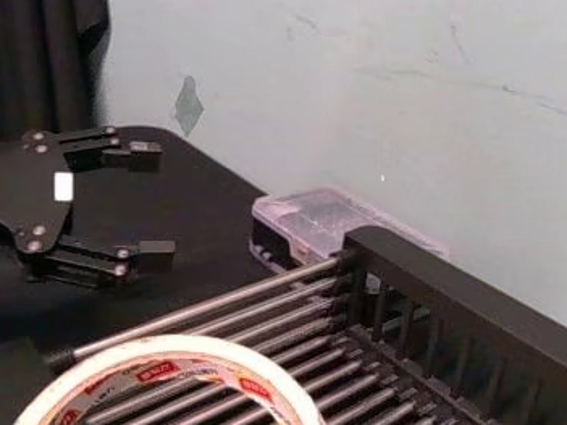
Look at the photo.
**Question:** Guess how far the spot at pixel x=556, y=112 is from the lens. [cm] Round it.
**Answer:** The spot at pixel x=556, y=112 sits about 41 centimetres away.

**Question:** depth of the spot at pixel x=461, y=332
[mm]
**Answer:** I'd estimate 382 millimetres.

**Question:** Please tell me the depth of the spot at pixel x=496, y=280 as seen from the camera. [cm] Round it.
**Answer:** 47 centimetres.

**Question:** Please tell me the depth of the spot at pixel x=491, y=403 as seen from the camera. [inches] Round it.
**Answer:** About 14 inches.

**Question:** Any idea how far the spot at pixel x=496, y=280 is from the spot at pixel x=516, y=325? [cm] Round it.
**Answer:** Around 14 centimetres.

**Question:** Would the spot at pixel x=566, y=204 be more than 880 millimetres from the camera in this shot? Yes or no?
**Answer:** no

